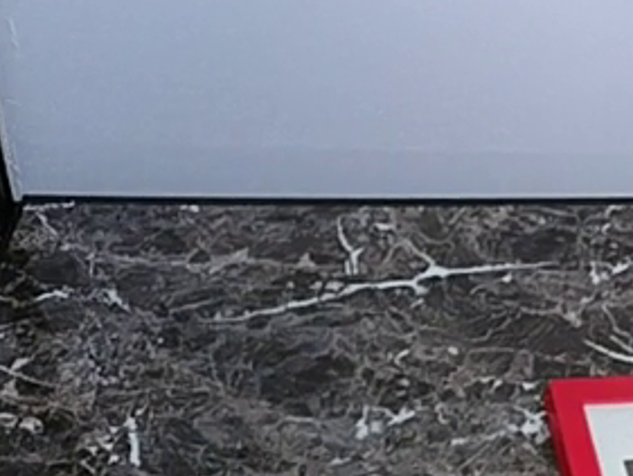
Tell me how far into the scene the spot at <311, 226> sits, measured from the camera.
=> 65.7 centimeters
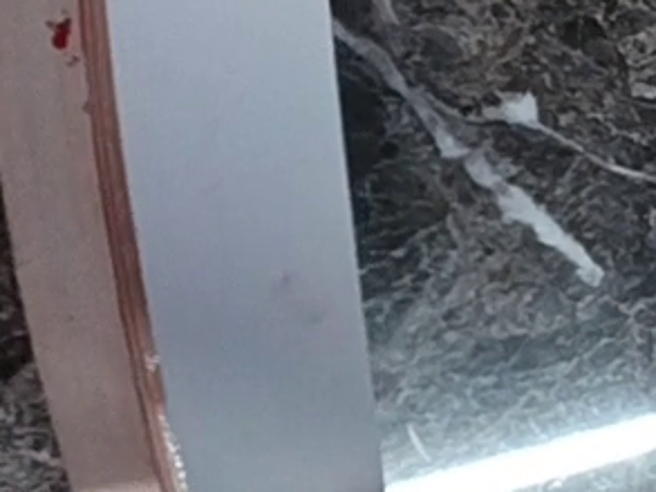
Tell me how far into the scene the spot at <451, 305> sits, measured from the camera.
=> 15.0 centimeters
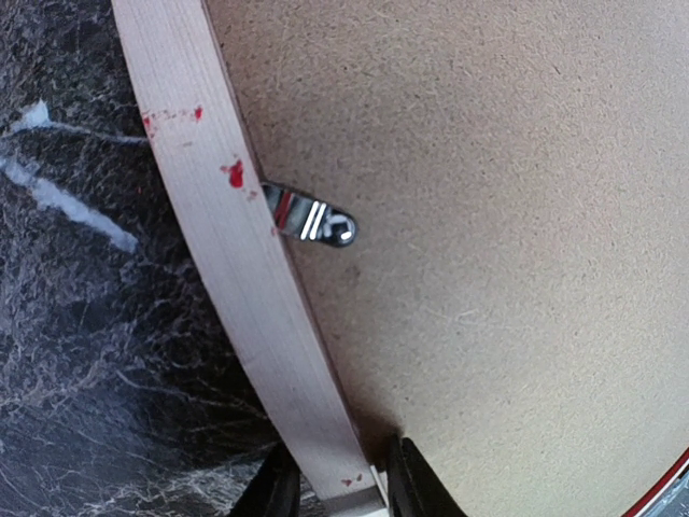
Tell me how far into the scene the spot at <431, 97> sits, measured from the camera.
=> 7.9 centimeters
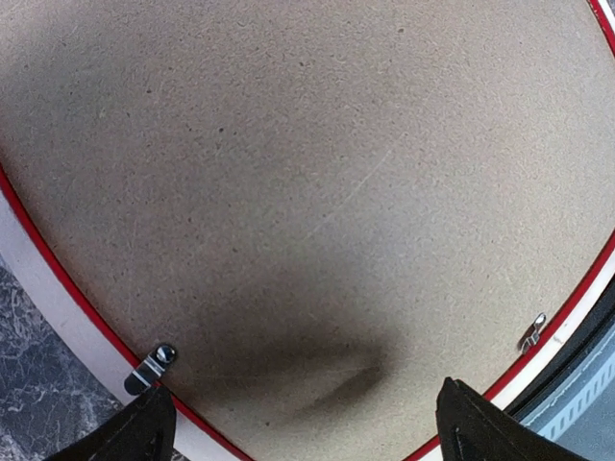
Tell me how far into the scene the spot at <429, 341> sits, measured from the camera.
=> 11.9 centimeters
